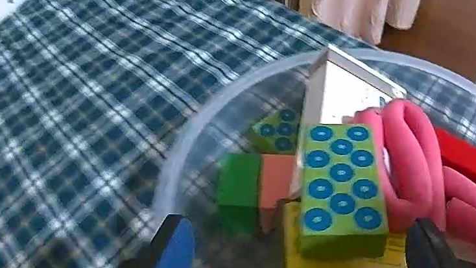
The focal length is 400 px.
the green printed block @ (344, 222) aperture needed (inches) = 1
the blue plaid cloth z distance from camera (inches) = 8
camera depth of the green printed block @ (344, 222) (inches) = 5
